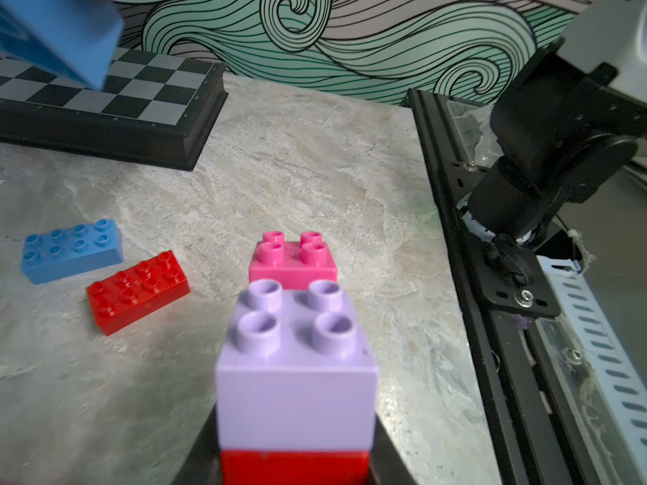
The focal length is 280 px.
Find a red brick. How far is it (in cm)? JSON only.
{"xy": [295, 464], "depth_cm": 5.8}
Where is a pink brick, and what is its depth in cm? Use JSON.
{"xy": [293, 265], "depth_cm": 9.0}
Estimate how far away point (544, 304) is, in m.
0.25
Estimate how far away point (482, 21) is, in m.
0.43
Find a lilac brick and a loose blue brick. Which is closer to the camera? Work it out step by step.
Lilac brick: pixel (297, 373), depth ≈ 5.3 cm
Loose blue brick: pixel (71, 249), depth ≈ 22.2 cm
Depths: 5.3 < 22.2
Closer to the camera: lilac brick
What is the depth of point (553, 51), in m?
0.21
